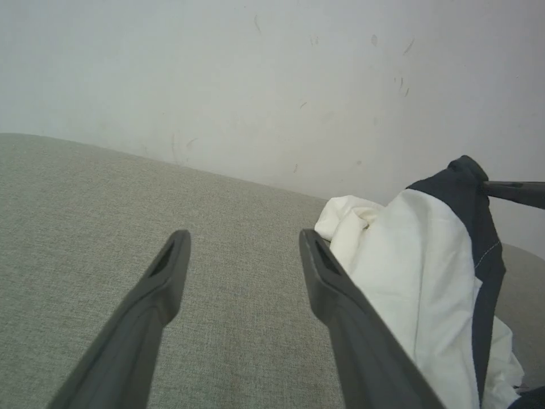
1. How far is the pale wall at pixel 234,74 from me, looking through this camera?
Estimated at 50.4cm.
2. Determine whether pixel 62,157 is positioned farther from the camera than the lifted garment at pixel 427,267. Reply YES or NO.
YES
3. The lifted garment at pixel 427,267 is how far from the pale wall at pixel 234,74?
It comes to 44.2cm.
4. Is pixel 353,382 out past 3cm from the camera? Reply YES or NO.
YES
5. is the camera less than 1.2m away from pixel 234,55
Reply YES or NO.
YES
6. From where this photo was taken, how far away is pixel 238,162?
59.4cm.
